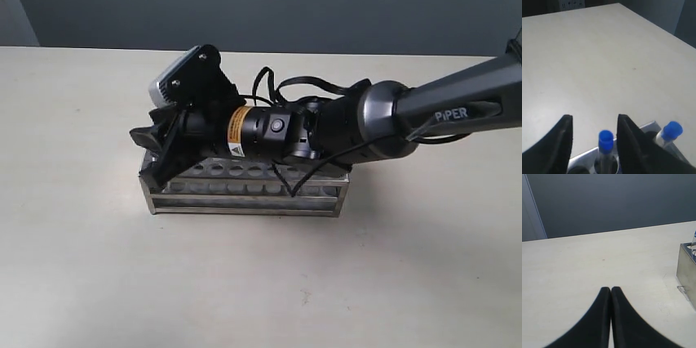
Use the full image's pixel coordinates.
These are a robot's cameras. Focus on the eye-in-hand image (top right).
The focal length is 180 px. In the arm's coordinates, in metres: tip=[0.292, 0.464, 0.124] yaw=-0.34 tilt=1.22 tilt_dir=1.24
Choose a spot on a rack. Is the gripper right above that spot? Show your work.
Rack: at (586, 154)
Going straight down, the gripper lands at: (594, 165)
Error right in the picture ≈ -0.007 m
Error up in the picture ≈ 0.009 m
Picture right, in the arm's axes = (cos(yaw), sin(yaw)) = (cos(-0.34), sin(-0.34)) = (0.943, -0.333)
Picture up, in the arm's axes = (-sin(yaw), cos(yaw)) = (0.333, 0.943)
Move = error right × picture right + error up × picture up = -0.007 × (0.943, -0.333) + 0.009 × (0.333, 0.943) = (-0.004, 0.011) m
Target = tip + move = (0.292, 0.464) + (-0.004, 0.011) = (0.288, 0.475) m
Length of the move = √((-0.004)² + 0.011²) = 0.012 m
Lined up (within 0.02 m)? 0.012 < 0.02, so yes
